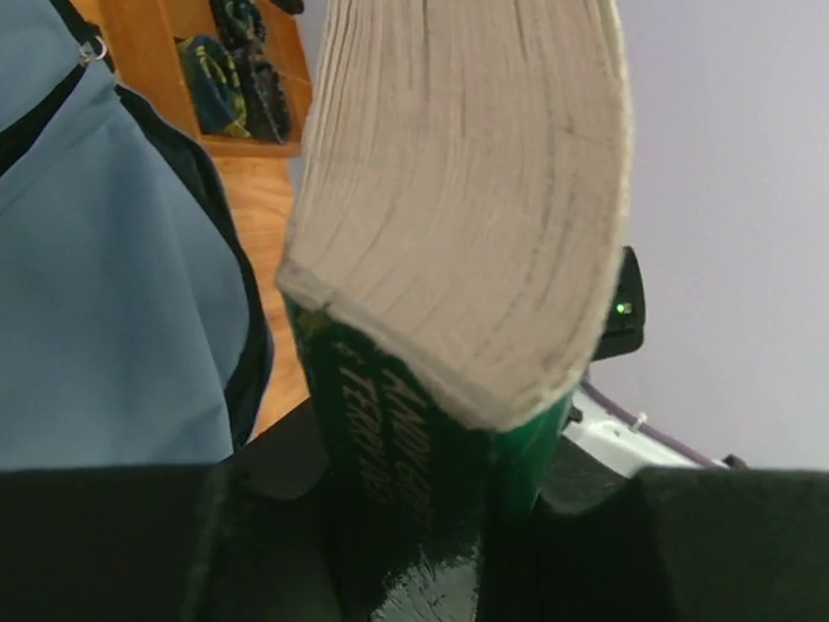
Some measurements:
compared to the bag fabric at column 53, row 331, the green book is more to the right in this shot.
versus the green book, the bag fabric at column 53, row 331 in camera depth: farther
